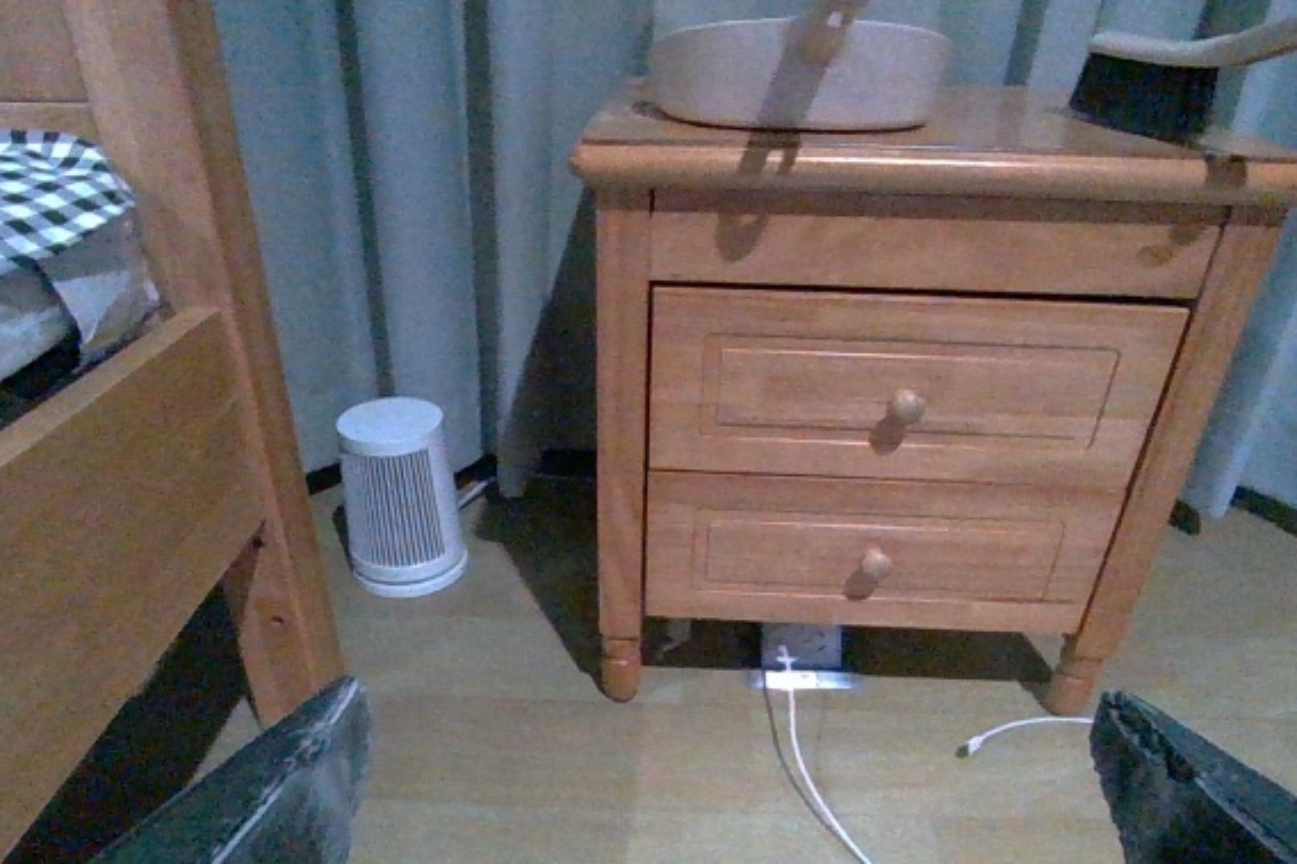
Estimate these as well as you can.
1. How big is the small white ribbed appliance along its longest side? Roughly is fine.
Roughly 0.22 metres at its longest.
2. I'm wondering whether the small white ribbed appliance is less wide than 0.089 metres.
no
3. Estimate depth: the power strip. Roughly is fine.
Around 0.90 metres.
4. What's the camera's distance to the small white ribbed appliance? Roughly is fine.
Depth: 0.97 metres.
